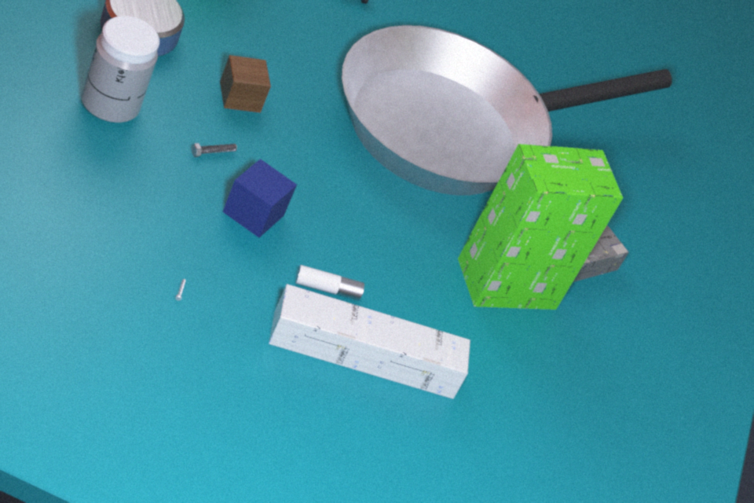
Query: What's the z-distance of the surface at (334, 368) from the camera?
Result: 1.74 metres
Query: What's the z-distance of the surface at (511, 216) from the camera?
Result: 1.79 metres
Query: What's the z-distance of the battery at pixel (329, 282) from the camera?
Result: 1.79 metres
